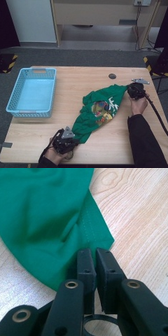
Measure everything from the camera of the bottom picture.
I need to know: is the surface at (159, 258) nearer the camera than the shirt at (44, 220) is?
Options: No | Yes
No
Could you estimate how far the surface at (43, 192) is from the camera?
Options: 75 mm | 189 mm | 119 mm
119 mm
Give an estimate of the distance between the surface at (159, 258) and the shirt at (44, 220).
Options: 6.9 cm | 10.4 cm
10.4 cm
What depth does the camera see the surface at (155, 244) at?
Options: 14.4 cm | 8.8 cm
14.4 cm
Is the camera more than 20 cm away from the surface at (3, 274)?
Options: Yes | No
No
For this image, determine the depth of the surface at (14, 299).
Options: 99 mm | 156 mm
99 mm
